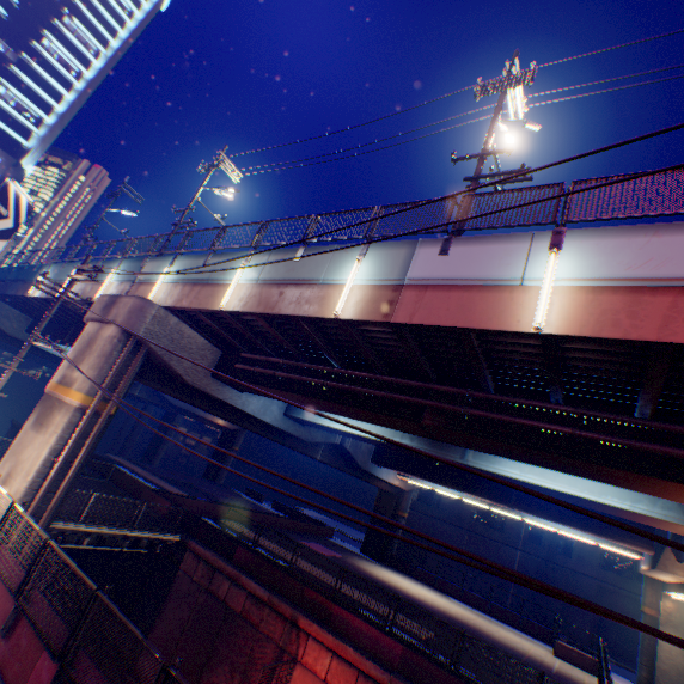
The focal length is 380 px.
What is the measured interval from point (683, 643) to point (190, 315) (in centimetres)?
1711

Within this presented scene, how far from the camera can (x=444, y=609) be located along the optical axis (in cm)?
2564

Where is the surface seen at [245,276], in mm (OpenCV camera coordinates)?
(-3370, -2278, 13654)

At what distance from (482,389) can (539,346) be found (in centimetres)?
253

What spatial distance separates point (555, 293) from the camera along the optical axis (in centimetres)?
765

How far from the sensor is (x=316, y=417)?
20.4 m

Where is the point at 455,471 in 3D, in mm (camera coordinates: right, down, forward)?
(7904, 9065, 26198)

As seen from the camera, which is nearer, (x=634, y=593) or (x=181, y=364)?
(x=181, y=364)

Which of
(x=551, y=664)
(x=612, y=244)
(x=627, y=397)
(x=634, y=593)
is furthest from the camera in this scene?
(x=634, y=593)

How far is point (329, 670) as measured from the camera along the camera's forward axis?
13.8 metres

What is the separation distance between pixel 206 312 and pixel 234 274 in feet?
7.30

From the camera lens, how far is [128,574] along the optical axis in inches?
830

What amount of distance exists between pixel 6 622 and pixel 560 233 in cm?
1393

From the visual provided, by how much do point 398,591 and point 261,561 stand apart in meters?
13.4

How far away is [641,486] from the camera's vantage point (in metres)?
9.08

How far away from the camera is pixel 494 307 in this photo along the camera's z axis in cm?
818

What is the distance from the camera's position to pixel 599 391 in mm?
8833

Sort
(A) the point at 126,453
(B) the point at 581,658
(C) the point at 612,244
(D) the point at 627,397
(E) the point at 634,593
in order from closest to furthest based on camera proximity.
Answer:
1. (C) the point at 612,244
2. (D) the point at 627,397
3. (B) the point at 581,658
4. (E) the point at 634,593
5. (A) the point at 126,453

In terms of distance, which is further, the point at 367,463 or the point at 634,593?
the point at 634,593

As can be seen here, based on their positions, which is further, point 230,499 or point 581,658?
point 230,499

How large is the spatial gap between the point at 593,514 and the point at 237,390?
17995mm

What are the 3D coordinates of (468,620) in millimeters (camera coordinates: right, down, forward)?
(8552, 18816, 25096)

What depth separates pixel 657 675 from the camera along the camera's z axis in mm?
23334
